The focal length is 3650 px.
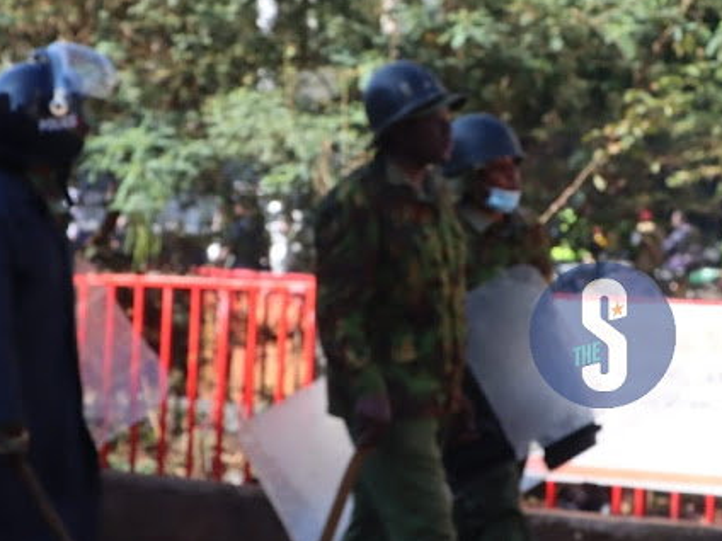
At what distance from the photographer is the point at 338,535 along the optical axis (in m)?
10.9

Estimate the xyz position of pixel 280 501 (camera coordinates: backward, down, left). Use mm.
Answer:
(-11478, 724, 254)

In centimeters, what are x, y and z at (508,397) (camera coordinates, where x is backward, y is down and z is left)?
(-1005, 35, -41)

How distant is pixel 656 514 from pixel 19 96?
5552 millimetres

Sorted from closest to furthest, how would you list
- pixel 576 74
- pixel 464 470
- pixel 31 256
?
pixel 31 256, pixel 464 470, pixel 576 74

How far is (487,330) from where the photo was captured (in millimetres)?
10165

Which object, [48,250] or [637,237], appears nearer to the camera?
[48,250]

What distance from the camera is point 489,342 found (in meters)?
10.2

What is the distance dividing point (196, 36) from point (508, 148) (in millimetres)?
6360

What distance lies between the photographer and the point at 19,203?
851 cm

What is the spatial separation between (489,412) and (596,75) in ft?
22.8

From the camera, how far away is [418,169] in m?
9.49

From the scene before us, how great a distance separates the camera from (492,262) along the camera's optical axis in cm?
1034

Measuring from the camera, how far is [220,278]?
14796mm

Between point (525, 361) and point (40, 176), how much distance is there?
1681 mm

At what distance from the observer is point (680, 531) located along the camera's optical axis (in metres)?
12.6

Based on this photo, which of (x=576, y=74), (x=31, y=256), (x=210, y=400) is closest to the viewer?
(x=31, y=256)

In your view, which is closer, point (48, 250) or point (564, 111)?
point (48, 250)

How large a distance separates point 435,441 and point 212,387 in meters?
4.76

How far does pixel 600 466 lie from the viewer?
1304cm

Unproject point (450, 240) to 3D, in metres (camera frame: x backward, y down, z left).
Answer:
(-9.46, -0.08, -0.23)

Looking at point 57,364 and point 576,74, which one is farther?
point 576,74

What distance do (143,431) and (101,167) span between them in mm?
1991
